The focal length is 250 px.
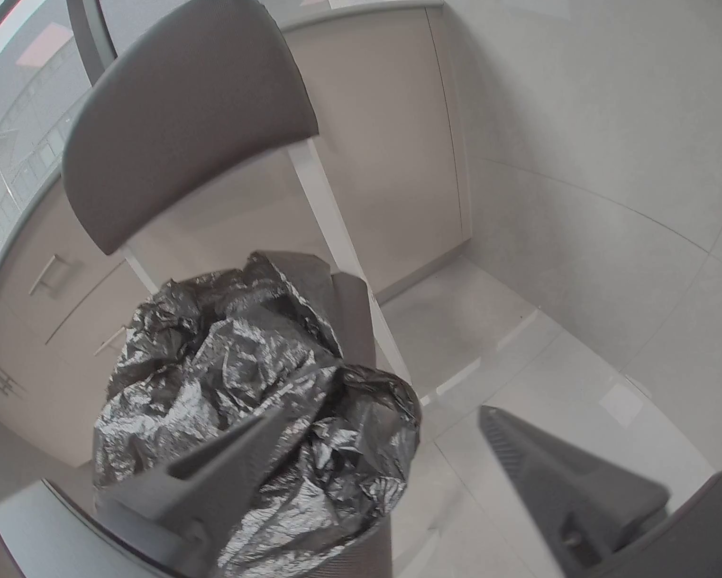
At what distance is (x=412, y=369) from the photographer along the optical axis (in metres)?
0.65

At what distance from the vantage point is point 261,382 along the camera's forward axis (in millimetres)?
163

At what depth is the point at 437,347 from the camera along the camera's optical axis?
0.67 meters

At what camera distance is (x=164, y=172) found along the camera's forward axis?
220 millimetres

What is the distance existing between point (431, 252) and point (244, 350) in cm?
63.6

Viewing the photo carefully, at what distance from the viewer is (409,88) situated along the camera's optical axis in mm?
432

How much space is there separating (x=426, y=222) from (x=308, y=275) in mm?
495

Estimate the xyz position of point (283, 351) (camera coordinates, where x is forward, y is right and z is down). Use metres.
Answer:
(0.174, -0.057, 0.046)

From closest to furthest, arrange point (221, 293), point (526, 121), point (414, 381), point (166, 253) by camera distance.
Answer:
point (221, 293) < point (526, 121) < point (166, 253) < point (414, 381)

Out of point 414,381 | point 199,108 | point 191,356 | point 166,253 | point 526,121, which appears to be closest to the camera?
point 199,108

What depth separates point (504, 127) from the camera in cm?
41.5

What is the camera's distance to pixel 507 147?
0.44 m

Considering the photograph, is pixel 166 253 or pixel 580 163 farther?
pixel 166 253

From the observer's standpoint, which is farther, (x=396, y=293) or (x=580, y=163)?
(x=396, y=293)

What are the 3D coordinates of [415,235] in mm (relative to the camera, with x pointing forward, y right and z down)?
(661, 150, -148)

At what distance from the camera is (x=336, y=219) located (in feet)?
0.96

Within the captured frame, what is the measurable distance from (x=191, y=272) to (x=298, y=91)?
0.45 meters

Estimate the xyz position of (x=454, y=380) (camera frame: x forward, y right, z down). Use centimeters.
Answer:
(58.3, 23.8, 23.6)

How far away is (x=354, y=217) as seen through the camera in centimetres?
56.1

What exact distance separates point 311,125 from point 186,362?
0.29 m

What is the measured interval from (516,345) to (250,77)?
748mm

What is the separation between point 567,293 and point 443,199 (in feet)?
1.35

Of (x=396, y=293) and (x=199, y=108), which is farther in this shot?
(x=396, y=293)
